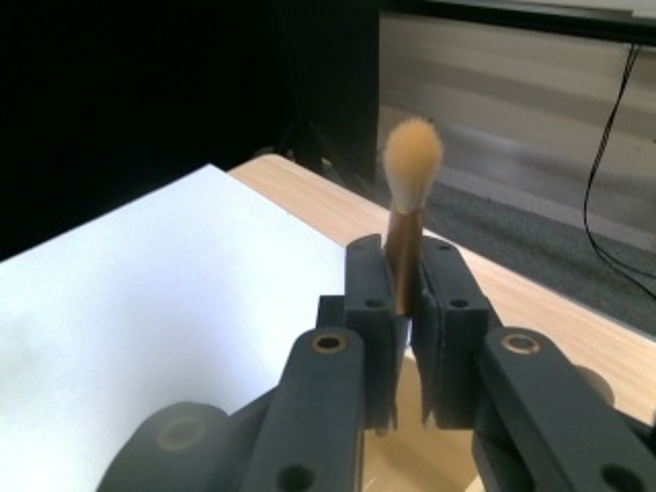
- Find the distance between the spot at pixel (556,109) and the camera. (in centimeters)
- Somewhere near 129.2cm.
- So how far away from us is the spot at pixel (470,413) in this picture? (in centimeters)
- That's 8.1cm.
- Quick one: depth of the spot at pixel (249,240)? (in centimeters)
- Roughly 51.0cm from the viewpoint.
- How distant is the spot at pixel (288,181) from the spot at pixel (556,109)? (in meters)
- They're about 1.039m apart.
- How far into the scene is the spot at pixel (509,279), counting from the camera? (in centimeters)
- Roughly 44.2cm from the viewpoint.
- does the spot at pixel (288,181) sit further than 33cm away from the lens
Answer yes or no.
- Yes.
